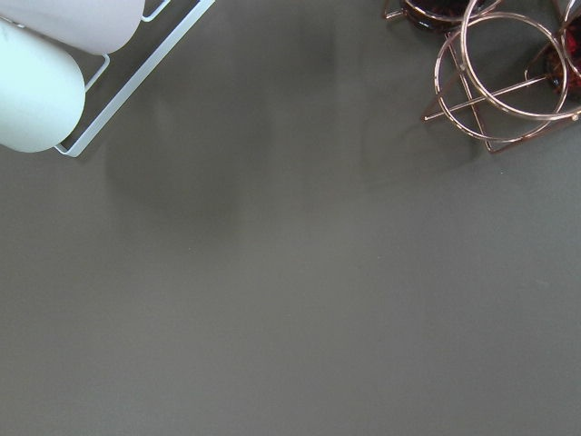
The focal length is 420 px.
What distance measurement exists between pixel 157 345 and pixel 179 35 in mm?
263

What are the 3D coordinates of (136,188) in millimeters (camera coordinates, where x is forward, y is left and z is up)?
(362, 132, 27)

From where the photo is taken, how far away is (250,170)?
354 mm

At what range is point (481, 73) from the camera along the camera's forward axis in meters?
0.339

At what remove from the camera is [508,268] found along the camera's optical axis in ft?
1.098

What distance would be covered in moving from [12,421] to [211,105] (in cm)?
32.5

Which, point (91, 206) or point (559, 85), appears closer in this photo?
point (559, 85)

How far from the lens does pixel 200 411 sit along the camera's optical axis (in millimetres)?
353

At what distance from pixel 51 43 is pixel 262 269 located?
0.216 meters

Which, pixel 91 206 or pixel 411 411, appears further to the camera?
pixel 91 206

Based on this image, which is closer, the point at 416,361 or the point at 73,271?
the point at 416,361

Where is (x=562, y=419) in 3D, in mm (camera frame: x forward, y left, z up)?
(329, -213, -156)

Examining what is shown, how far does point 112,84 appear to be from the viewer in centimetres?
36.4

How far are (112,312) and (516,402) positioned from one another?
0.339m

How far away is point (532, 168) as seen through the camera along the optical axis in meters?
0.335

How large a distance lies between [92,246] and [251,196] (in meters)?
0.145

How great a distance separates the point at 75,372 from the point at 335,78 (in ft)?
1.095

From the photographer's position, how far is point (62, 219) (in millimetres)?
367

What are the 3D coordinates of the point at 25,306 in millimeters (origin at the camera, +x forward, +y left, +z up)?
(368, 232, -75)

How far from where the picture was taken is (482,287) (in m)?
0.336

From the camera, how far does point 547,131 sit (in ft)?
1.096
